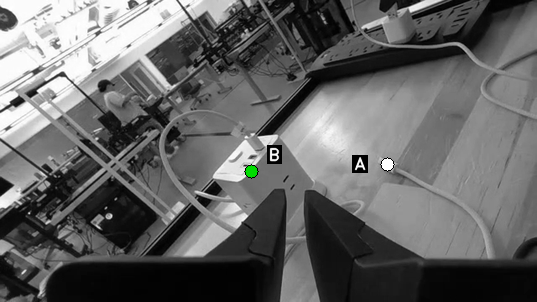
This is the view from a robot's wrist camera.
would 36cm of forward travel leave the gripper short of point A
No.

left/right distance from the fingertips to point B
2.8cm left.

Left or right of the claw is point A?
Right.

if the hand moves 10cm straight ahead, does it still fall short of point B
Yes.

